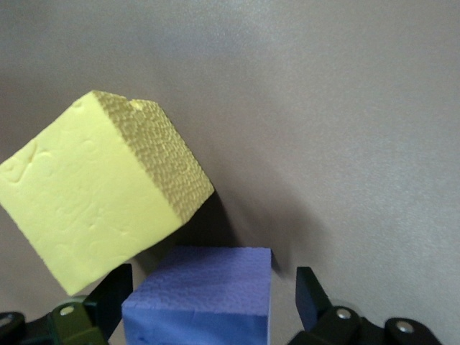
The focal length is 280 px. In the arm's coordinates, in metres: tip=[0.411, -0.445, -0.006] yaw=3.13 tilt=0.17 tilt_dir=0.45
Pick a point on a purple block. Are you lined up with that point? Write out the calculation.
Purple block: at (200, 287)
Going straight down, the gripper lands at: (215, 278)
Offset right in the image ≈ 0.003 m
Offset up in the image ≈ 0.019 m (measured parallel to the ground, though from here the point appears below the landing spot)
Image right, in the arm's axes = (cos(yaw), sin(yaw)) = (cos(3.13), sin(3.13)) = (-1.000, 0.012)
Image up, in the arm's axes = (-sin(yaw), cos(yaw)) = (-0.012, -1.000)
Move = offset right · image right + offset up · image up = 0.003 · (-1.000, 0.012) + 0.019 · (-0.012, -1.000) = (-0.003, -0.019) m
Goal = tip + move = (0.411, -0.445) + (-0.003, -0.019) = (0.408, -0.464) m
Length of the move = √((-0.003)² + (-0.019)²) = 0.019 m
Lined up (within 0.02 m)? 0.019 < 0.02, so yes
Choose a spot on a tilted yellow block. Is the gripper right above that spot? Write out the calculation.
Tilted yellow block: at (101, 195)
Going straight down, the gripper lands at: (215, 278)
Offset right in the image ≈ -0.028 m
Offset up in the image ≈ 0.066 m
Image right, in the arm's axes = (cos(yaw), sin(yaw)) = (cos(3.13), sin(3.13)) = (-1.000, 0.012)
Image up, in the arm's axes = (-sin(yaw), cos(yaw)) = (-0.012, -1.000)
Move = offset right · image right + offset up · image up = -0.028 · (-1.000, 0.012) + 0.066 · (-0.012, -1.000) = (0.027, -0.066) m
Goal = tip + move = (0.411, -0.445) + (0.027, -0.066) = (0.438, -0.511) m
Length of the move = √(0.027² + (-0.066)²) = 0.071 m
Lined up (within 0.02 m)? 0.071 ≥ 0.02, so no
